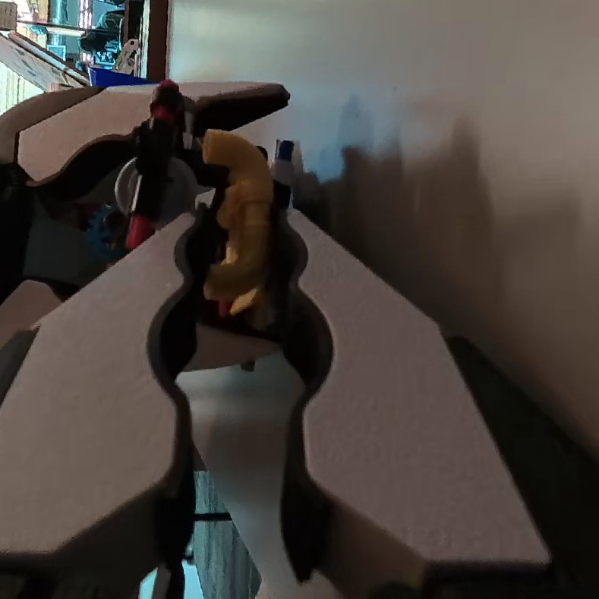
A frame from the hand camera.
How far is point (436, 225) from me, looking through this camera in inches?
5 inches.

What's the camera's distance to point (198, 390) in inches?
17 inches.

Camera-wise, point (9, 537) or point (186, 190), which is closer?
Point (9, 537).

Which one is more distant from the lens: point (501, 132) or point (572, 565)?
Point (501, 132).

Between point (198, 390) and point (572, 565), how far is it in inches?
15 inches.

how far away is point (215, 512) from the camera in this shot
I need it in inches.
124 inches.

Let me check the distance from point (215, 512) to point (186, 190). I need it in inches.
127 inches.

